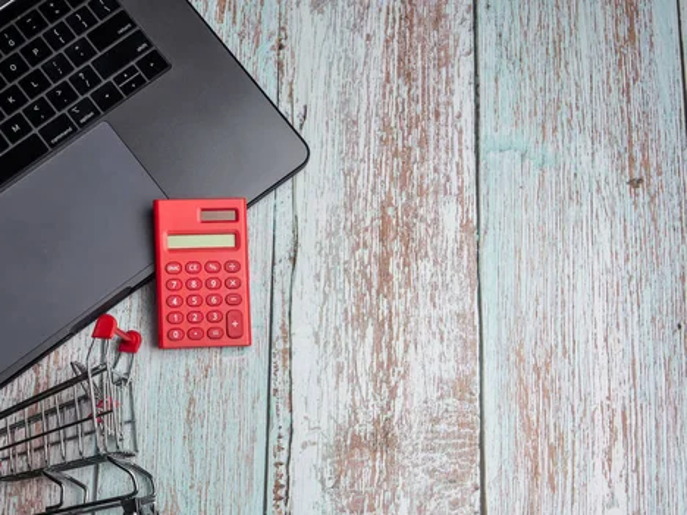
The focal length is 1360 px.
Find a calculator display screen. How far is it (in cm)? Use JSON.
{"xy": [200, 241], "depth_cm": 91.4}
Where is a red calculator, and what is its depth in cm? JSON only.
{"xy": [203, 273], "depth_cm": 91.3}
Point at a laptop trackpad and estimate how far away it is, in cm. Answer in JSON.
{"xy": [46, 250], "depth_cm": 89.2}
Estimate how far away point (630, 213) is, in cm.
96.5
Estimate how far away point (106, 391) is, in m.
0.88
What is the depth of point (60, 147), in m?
0.90
